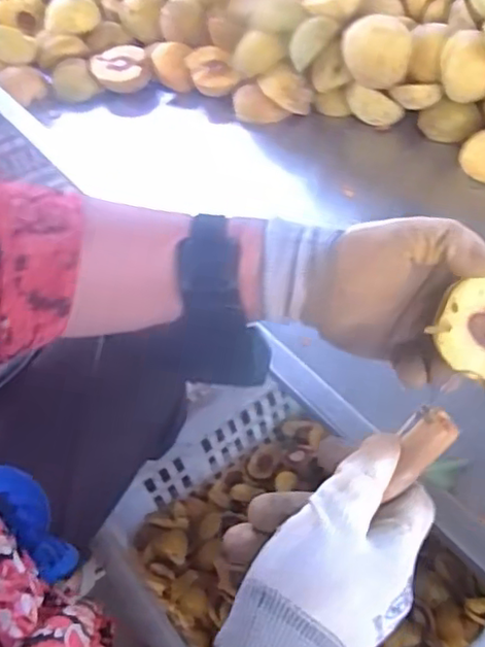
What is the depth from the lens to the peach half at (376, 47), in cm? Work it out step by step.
Opposite edges: (377, 14), (377, 89)
Physical size parallel to the image plane ≈ 8.2 cm
Size in pixels = 89 - 14 = 75 px
Focal length ≈ 630 px
Depth = focal length · physical size / size in pixels = 630 · 8.2 / 75 = 68.9 cm
